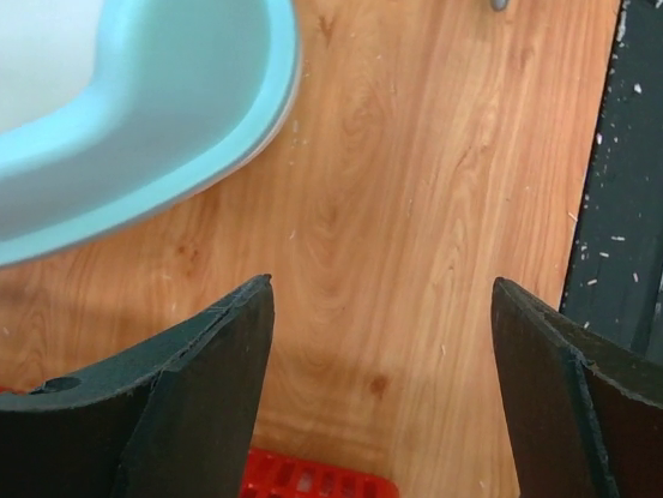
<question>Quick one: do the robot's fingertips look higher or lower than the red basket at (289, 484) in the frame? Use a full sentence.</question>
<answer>The robot's fingertips are higher in the frame.</answer>
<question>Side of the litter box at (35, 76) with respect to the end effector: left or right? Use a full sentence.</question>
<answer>To line up with the litter box at (35, 76), the gripper must shift left.</answer>
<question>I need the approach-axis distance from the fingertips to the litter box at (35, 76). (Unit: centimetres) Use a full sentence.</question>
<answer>The approach-axis offset between the TCP and the litter box at (35, 76) is 25 cm.</answer>
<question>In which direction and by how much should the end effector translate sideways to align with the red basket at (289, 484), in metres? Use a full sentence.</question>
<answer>The lateral shift required before the jaws line up with the red basket at (289, 484) is 0.06 m left.</answer>
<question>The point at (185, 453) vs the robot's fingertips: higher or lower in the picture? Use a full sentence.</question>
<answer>The point at (185, 453) is lower in the picture.</answer>
